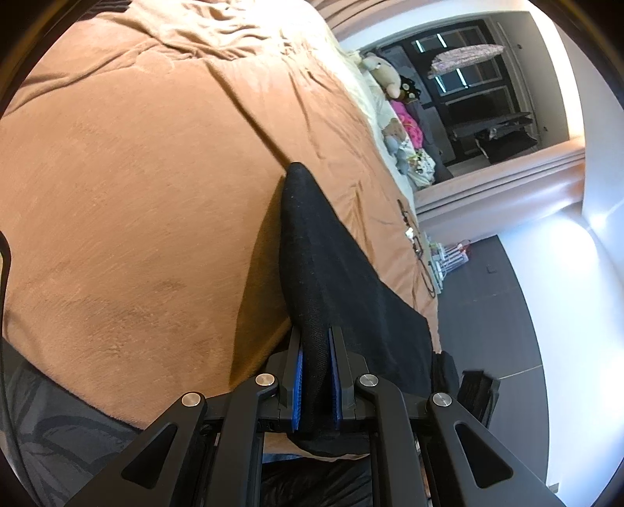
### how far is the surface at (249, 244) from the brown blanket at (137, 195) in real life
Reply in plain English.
They're about 10.2 cm apart.

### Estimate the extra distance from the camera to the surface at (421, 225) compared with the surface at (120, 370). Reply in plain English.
The surface at (421, 225) is farther by 176.5 cm.

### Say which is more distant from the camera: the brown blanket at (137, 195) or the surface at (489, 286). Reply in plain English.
The more distant is the surface at (489, 286).

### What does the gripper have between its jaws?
Black fabric

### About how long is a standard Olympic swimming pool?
50 metres

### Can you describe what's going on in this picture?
A two-jawed black gripper is pinching a piece of dark cloth over a bed covered with a soft, orange-brown blanket. Plush toys sit at the far side of the bed, near a window ledge and a dark-framed window. The wide, curved view also takes in white walls and a grey floor on the right.

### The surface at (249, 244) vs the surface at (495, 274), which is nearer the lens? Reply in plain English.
The surface at (249, 244) is nearer.

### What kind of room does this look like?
A bedroom

